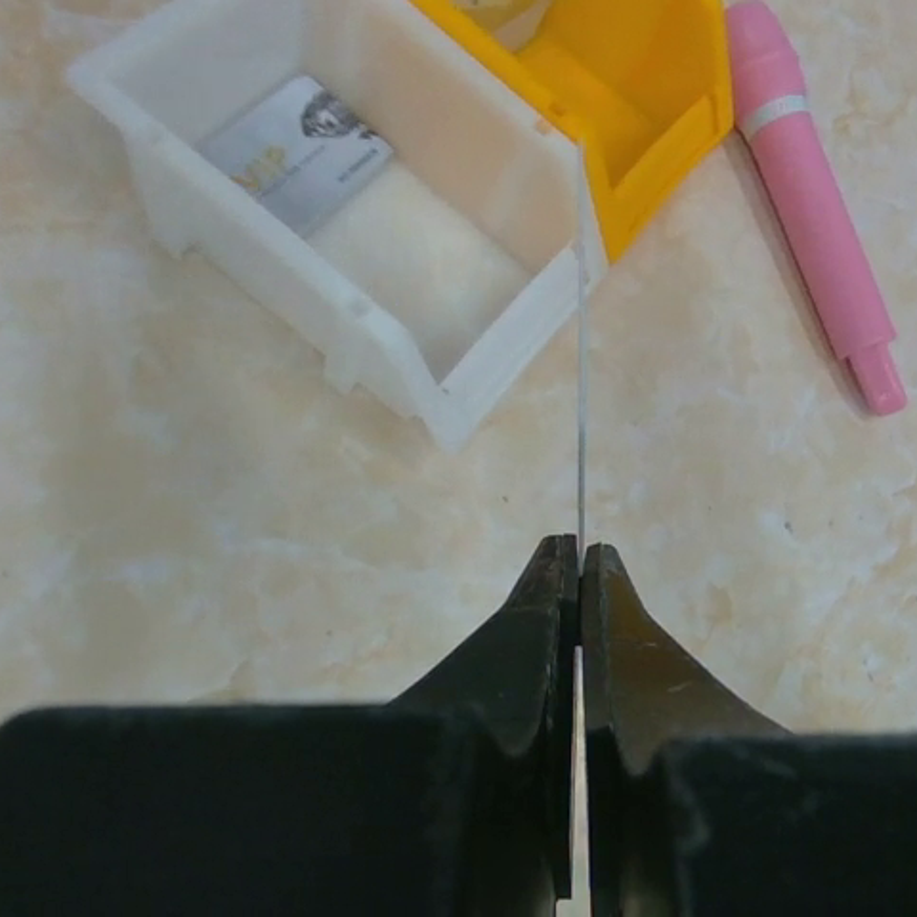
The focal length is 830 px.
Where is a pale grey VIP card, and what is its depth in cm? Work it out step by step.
Position in the image: (297, 151)
Edge pixels: (251, 108), (348, 197)
Size in pixels = sqrt((348 - 251)^2 + (197 - 108)^2) = 132 px
Physical size ≈ 5.7 cm
Distance from the camera = focal length * physical size / size in pixels = 830 * 5.7 / 132 = 35.8 cm
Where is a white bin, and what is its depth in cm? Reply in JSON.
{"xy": [425, 287], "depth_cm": 37.9}
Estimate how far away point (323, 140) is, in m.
0.372
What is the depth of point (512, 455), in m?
0.374
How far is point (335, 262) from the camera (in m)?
0.367
